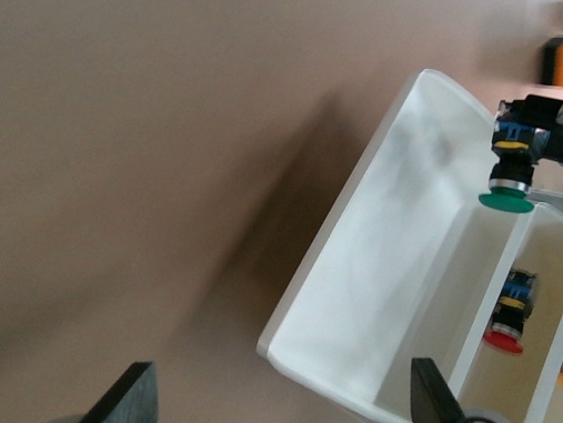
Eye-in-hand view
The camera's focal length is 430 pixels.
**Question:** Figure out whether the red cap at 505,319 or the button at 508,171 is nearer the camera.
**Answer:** the button

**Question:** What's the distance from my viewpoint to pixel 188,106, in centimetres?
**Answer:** 29.7 centimetres

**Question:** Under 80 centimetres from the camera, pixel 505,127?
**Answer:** yes

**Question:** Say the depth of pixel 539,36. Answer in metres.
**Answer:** 0.709 metres

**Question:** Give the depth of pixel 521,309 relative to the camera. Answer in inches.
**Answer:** 15.7 inches

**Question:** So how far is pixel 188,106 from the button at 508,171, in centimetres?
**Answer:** 26.1 centimetres

